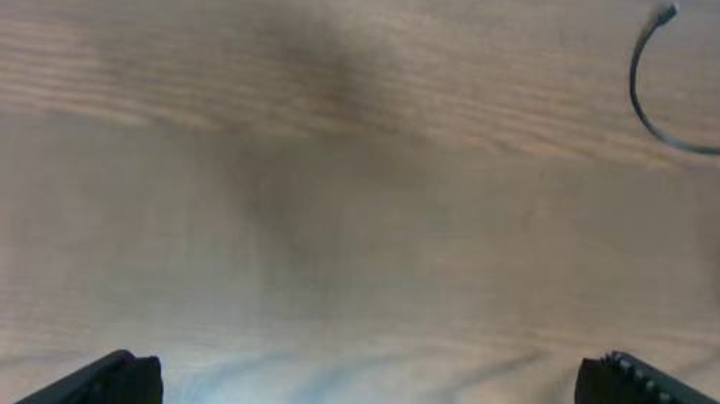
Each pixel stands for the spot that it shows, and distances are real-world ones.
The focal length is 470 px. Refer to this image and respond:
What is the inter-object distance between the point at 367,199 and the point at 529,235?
0.503ft

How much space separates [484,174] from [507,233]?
0.06m

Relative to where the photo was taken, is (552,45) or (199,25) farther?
(552,45)

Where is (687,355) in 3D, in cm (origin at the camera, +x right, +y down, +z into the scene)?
(30.5, 14.3, 42.4)

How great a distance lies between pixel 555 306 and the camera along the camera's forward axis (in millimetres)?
414

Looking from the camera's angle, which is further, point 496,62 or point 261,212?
point 496,62

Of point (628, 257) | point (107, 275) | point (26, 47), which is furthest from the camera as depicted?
point (628, 257)

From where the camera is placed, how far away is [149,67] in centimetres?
40.5

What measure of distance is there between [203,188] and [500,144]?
270mm

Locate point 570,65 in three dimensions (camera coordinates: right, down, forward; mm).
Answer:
(215, -139, 478)

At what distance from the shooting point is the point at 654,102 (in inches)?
19.11

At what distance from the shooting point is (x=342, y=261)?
0.39 meters

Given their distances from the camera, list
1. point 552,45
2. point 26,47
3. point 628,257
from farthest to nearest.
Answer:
1. point 552,45
2. point 628,257
3. point 26,47

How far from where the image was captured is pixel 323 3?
1.467 ft

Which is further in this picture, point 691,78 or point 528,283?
point 691,78

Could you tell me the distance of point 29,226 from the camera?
35.9 centimetres

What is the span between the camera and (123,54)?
0.40 meters

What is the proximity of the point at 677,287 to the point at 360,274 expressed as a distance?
0.31 meters

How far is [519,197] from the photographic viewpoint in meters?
0.43

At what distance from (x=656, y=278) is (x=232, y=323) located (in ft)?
1.28

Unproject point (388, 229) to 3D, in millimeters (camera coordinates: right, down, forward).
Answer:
(25, 24, 406)

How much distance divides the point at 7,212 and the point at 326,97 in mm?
265

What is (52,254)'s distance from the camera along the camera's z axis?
1.172ft
